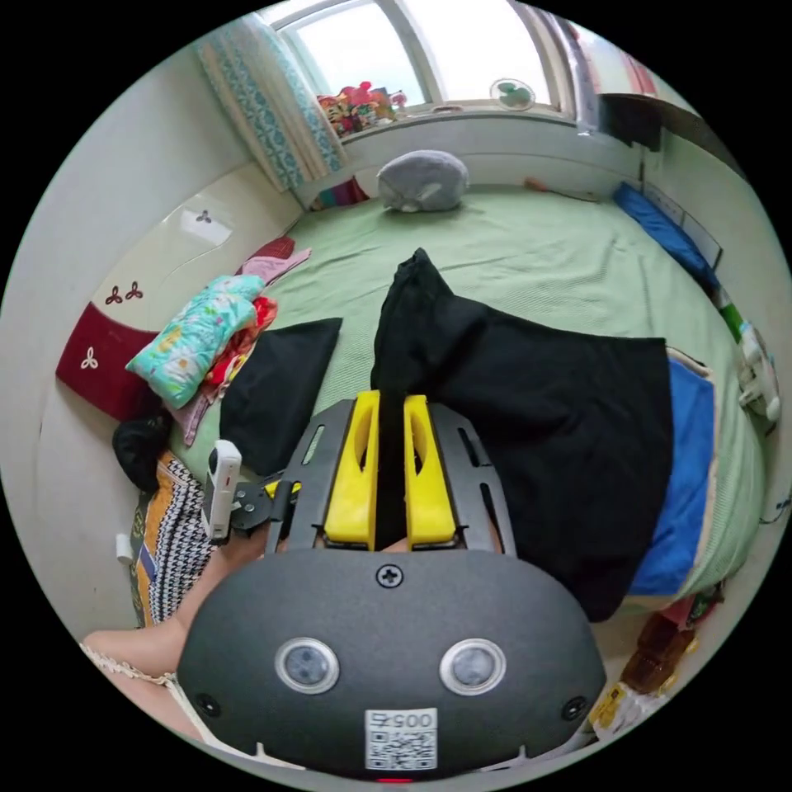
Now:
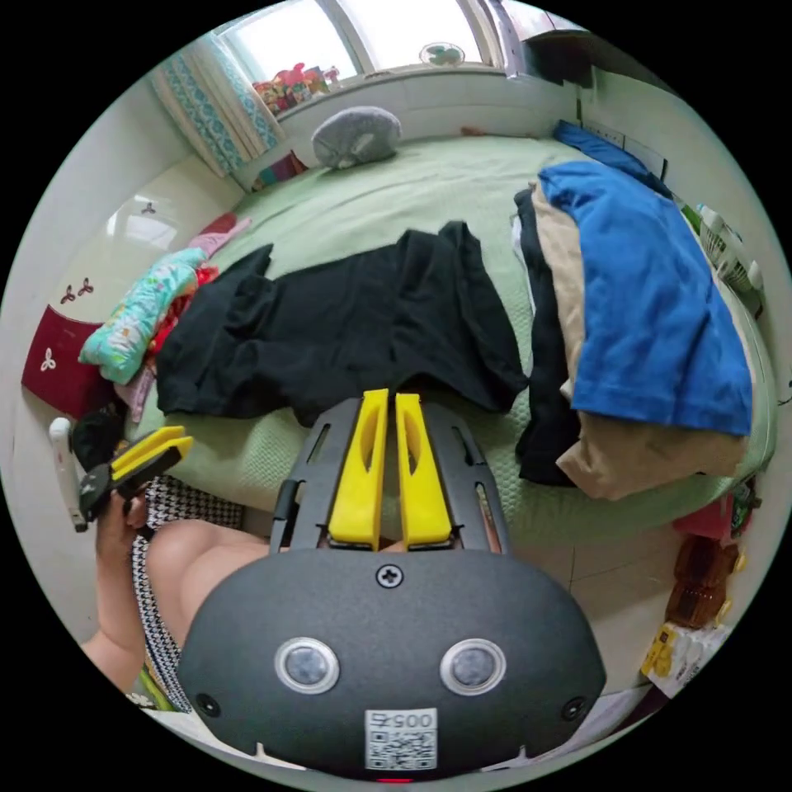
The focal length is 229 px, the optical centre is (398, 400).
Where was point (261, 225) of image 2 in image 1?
[321, 267]
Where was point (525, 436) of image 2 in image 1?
hidden
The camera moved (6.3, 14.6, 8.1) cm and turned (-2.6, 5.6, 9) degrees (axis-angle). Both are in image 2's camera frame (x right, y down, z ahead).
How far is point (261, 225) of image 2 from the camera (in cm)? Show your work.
Match in image 1: (321, 267)
Lens distortion: too large to triangulate
Estimated depth ≈ 56.7 cm
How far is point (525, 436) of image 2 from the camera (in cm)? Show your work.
Match in image 1: hidden, so can't triangulate
Estimated depth ≈ 16.4 cm
